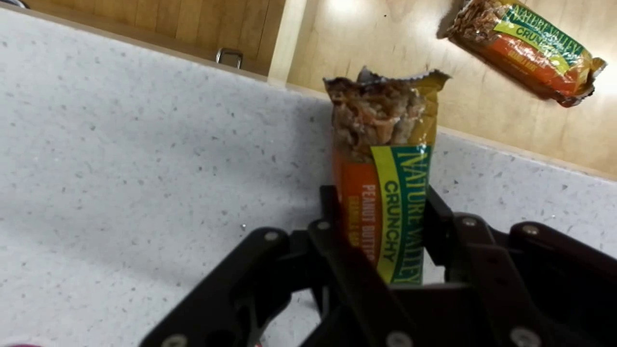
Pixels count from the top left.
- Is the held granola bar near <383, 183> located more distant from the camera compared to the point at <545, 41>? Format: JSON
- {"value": false}
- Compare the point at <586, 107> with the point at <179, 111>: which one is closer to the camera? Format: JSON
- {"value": "point at <179, 111>"}
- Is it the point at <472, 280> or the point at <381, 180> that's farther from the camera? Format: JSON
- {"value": "point at <381, 180>"}
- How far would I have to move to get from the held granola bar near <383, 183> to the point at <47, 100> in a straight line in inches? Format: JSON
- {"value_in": 6.3}
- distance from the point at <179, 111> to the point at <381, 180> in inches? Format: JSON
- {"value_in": 3.9}
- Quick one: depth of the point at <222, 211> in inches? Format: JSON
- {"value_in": 7.1}
